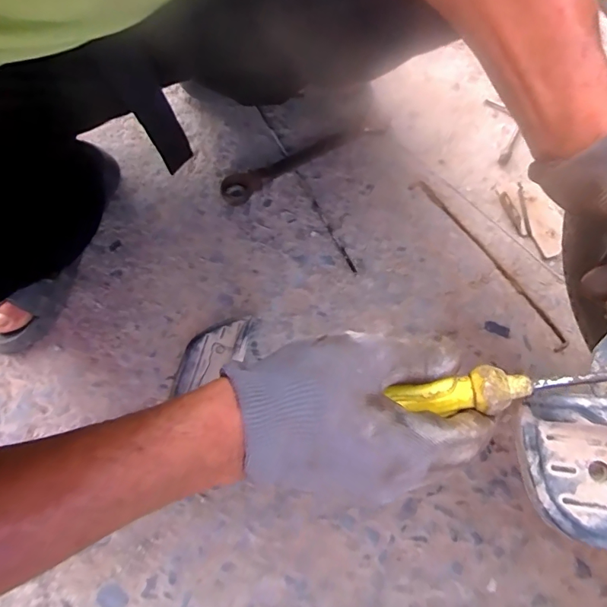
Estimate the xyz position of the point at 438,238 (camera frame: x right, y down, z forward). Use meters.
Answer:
(0.190, -0.092, 0.601)

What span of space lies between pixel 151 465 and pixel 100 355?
38.2cm

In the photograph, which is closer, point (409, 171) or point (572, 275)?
point (572, 275)

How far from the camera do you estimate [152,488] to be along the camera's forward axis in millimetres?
195

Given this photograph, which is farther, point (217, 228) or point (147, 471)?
point (217, 228)

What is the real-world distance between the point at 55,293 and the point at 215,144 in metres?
0.31

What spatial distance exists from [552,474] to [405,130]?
1.842 ft

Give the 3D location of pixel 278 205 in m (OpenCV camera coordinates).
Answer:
(-0.035, -0.140, 0.610)

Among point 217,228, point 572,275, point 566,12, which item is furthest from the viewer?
point 217,228

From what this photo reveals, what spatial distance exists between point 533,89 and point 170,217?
1.542 feet

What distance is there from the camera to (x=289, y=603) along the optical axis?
46.0cm

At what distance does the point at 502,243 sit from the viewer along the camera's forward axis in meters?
0.60

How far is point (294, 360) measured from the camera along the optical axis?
0.22 metres

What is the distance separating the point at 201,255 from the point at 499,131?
498 millimetres

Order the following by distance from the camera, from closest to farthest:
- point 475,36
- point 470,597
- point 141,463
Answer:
point 141,463
point 475,36
point 470,597

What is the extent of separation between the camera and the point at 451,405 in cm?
24.2

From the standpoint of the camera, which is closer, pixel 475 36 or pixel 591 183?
pixel 591 183

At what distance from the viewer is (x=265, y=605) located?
456mm

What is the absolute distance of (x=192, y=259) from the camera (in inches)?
22.70

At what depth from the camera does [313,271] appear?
57.7cm

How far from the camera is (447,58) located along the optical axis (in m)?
0.71

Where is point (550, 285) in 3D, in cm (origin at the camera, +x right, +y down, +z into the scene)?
(34.0, -2.5, 59.0)

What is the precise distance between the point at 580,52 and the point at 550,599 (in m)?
0.54
